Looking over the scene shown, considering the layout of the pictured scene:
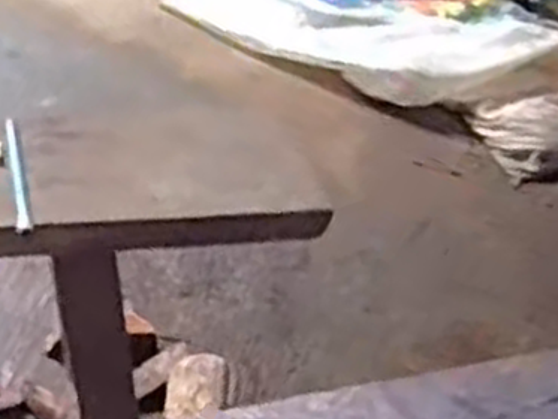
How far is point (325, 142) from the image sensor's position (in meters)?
1.729

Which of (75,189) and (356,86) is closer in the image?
(75,189)

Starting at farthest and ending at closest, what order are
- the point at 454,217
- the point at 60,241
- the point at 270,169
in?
the point at 454,217
the point at 270,169
the point at 60,241

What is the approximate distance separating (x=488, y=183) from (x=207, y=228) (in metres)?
0.899

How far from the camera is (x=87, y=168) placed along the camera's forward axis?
0.889m

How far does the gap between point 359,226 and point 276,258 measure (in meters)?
0.161

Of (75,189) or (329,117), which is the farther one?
(329,117)

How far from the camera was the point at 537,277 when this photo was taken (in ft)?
5.150

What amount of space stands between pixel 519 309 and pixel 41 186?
852 millimetres

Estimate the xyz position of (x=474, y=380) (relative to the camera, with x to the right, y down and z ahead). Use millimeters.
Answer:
(134, 119, 783)

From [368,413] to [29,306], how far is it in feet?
2.519

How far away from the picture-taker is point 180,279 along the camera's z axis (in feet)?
4.842

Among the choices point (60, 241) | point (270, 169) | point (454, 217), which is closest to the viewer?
point (60, 241)

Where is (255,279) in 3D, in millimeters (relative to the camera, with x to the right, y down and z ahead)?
(-33, 95, 1495)

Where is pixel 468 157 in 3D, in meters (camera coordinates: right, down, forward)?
(0.284, -0.078, 1.722)

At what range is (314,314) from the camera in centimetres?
146.9

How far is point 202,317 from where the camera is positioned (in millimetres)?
1427

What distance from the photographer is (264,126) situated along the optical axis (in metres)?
1.021

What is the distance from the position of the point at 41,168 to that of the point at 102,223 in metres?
0.068

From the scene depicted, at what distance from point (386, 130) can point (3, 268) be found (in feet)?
2.142

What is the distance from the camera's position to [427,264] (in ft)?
5.217

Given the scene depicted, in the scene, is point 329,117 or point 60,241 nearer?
point 60,241

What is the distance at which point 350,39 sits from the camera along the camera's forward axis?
6.155ft
